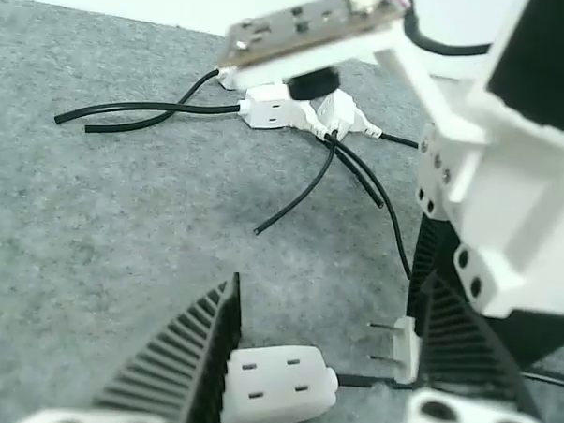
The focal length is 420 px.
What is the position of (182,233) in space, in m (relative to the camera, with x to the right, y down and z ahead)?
(-0.056, 0.012, 0.237)

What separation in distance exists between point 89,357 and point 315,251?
138mm

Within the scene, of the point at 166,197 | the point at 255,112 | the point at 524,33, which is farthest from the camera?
the point at 255,112

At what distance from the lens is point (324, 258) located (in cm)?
26.2

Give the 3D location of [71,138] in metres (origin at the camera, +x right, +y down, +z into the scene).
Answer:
(-0.127, -0.045, 0.257)

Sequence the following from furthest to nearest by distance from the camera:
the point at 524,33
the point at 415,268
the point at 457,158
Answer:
the point at 415,268 → the point at 457,158 → the point at 524,33

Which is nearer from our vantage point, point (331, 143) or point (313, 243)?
point (313, 243)

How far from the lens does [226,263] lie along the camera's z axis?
0.767 feet

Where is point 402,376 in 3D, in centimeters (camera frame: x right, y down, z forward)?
(4.7, 6.5, 16.6)

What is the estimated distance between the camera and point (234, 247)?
24.4 centimetres

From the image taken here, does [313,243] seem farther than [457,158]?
Yes

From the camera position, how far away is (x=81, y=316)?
18.7cm

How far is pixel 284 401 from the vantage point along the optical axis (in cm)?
17.3

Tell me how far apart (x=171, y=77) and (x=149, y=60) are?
0.084ft

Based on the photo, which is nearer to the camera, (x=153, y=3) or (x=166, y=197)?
(x=166, y=197)

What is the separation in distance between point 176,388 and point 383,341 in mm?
175

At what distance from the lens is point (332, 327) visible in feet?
0.753

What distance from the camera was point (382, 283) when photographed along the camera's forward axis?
26.5 centimetres

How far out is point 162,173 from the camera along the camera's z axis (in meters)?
0.263

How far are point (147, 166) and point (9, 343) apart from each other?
0.127 metres

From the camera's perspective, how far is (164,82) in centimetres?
33.1

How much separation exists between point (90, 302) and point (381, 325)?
0.155 meters

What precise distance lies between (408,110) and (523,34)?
37.7 centimetres
